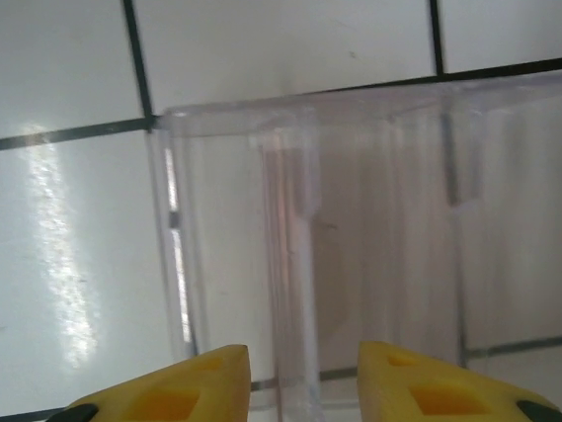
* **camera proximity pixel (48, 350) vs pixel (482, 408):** pixel (482, 408)
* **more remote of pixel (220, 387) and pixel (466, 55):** pixel (466, 55)
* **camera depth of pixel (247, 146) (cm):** 13.4
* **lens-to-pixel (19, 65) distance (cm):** 13.3
